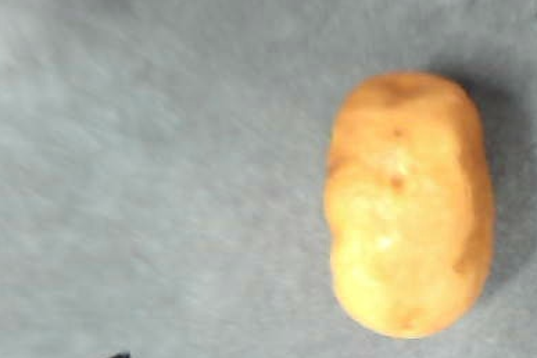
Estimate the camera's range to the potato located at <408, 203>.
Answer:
198 mm
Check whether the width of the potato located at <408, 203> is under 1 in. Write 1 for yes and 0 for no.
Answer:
0
